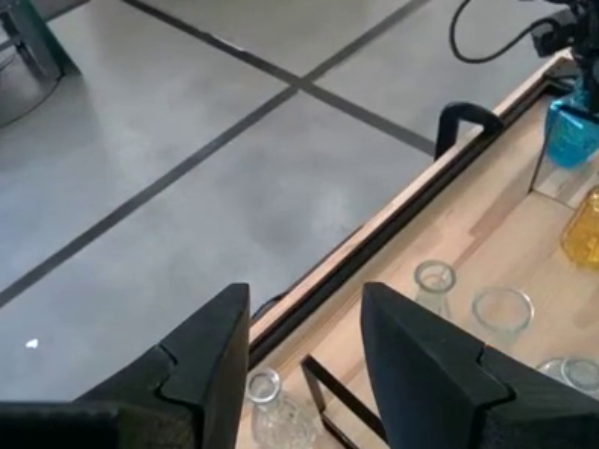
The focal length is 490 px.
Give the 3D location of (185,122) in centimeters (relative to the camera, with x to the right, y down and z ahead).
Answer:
(-56.3, -50.5, 238.5)

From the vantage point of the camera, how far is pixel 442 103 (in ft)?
7.247

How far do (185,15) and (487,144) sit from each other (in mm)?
2815

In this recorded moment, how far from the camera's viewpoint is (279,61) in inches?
102.95

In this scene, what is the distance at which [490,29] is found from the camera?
2.529m

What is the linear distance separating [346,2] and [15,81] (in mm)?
2062

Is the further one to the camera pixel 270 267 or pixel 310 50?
pixel 310 50

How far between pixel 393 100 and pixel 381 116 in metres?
0.122

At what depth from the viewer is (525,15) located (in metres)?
2.556

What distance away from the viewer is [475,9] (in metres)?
2.662

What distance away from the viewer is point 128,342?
5.356 feet

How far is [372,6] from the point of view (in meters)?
2.857

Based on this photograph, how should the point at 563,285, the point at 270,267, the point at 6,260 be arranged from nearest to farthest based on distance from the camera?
the point at 563,285 < the point at 270,267 < the point at 6,260

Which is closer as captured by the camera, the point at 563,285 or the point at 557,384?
the point at 557,384

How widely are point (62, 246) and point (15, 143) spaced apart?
898mm

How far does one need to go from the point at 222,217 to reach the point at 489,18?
177.7cm

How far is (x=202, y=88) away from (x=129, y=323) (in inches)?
54.24

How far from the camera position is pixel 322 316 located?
636 millimetres

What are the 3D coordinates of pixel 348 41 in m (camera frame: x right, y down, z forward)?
(0.256, -0.981, 2.644)

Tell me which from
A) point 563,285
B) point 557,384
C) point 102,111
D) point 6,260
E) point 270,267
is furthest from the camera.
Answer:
point 102,111

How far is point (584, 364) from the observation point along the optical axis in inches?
15.38

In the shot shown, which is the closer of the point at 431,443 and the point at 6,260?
the point at 431,443

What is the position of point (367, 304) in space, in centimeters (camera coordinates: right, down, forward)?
(1.4, 1.6, 10.1)
